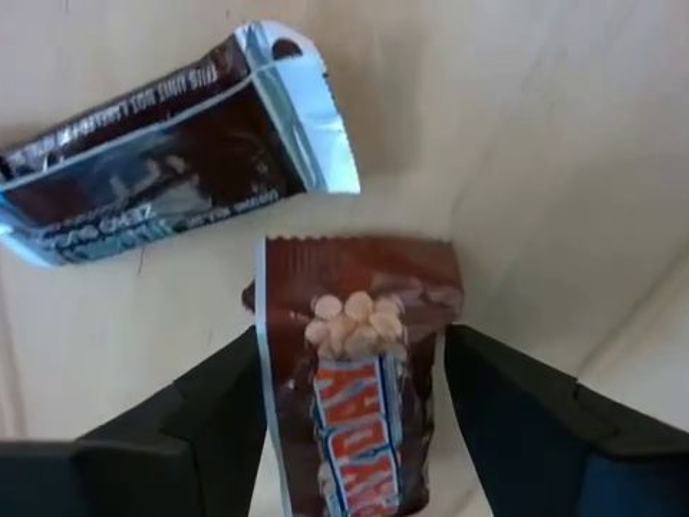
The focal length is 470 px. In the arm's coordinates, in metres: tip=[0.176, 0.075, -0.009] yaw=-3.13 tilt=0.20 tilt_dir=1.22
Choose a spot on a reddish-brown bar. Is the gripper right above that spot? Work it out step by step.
Reddish-brown bar: pixel (356, 388)
Where the gripper would land: (361, 344)
Offset right in the image: about -0.001 m
Offset up in the image: about 0.005 m, ignoring height (the point only appears below the landing spot because of the viewpoint)
Image right, in the arm's axes = (cos(yaw), sin(yaw)) = (cos(-3.13), sin(-3.13)) = (-1.000, -0.012)
Image up, in the arm's axes = (-sin(yaw), cos(yaw)) = (0.012, -1.000)
Move = offset right * image right + offset up * image up = -0.001 * (-1.000, -0.012) + 0.005 * (0.012, -1.000) = (0.001, -0.005) m
Target = tip + move = (0.176, 0.075) + (0.001, -0.005) = (0.177, 0.070) m
Length of the move = sqrt(0.001^2 + (-0.005)^2) = 0.005 m
Lined up (within 0.02 m)? 0.005 < 0.02, so yes
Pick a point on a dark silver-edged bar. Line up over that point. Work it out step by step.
Dark silver-edged bar: pixel (142, 151)
Where the gripper would land: (361, 344)
Offset right in the image: about -0.037 m
Offset up in the image: about 0.049 m
Image right, in the arm's axes = (cos(yaw), sin(yaw)) = (cos(-3.13), sin(-3.13)) = (-1.000, -0.012)
Image up, in the arm's axes = (-sin(yaw), cos(yaw)) = (0.012, -1.000)
Move = offset right * image right + offset up * image up = -0.037 * (-1.000, -0.012) + 0.049 * (0.012, -1.000) = (0.038, -0.049) m
Target = tip + move = (0.176, 0.075) + (0.038, -0.049) = (0.214, 0.026) m
Length of the move = sqrt(0.038^2 + (-0.049)^2) = 0.062 m
Already lined up (within 0.02 m)? 0.062 >= 0.02, so no
